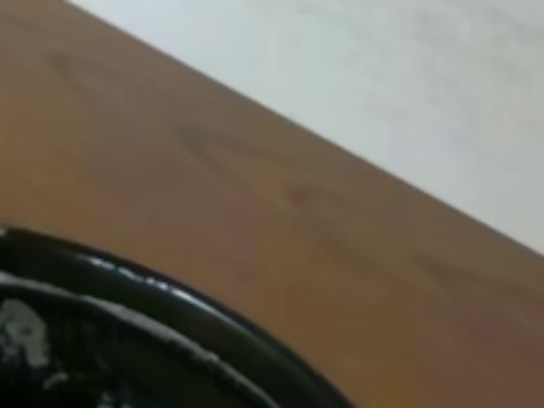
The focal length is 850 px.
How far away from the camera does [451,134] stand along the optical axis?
0.624 meters

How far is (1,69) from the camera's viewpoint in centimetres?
60.4

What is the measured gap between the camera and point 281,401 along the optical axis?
0.373 m

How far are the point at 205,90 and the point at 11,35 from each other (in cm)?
14.0

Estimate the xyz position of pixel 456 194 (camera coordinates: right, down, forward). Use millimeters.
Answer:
(141, -7, 634)

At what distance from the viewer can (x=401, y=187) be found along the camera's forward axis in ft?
2.106

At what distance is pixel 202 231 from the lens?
1.632 ft

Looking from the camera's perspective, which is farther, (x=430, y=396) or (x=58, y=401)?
(x=430, y=396)

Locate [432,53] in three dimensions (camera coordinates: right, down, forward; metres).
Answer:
(0.118, -0.109, 0.615)

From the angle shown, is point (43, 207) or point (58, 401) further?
point (43, 207)

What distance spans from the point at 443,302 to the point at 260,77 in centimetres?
26.6

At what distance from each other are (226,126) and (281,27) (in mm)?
95

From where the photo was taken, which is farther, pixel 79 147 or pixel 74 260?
pixel 79 147

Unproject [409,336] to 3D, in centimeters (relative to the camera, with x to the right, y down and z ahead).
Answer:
(7.7, 7.4, 46.5)

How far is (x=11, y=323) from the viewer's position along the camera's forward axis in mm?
375

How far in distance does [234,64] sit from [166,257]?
0.273 meters

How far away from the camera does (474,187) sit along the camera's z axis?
625mm

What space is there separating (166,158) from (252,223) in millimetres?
78

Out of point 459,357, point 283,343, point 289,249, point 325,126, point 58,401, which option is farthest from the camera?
point 325,126

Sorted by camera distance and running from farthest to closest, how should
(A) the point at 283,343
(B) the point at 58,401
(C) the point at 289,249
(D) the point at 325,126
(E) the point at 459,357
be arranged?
1. (D) the point at 325,126
2. (C) the point at 289,249
3. (E) the point at 459,357
4. (A) the point at 283,343
5. (B) the point at 58,401

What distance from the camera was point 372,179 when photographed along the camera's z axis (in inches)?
24.96

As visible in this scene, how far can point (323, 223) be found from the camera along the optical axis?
552 mm

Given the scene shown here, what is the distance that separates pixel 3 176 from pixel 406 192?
0.283m
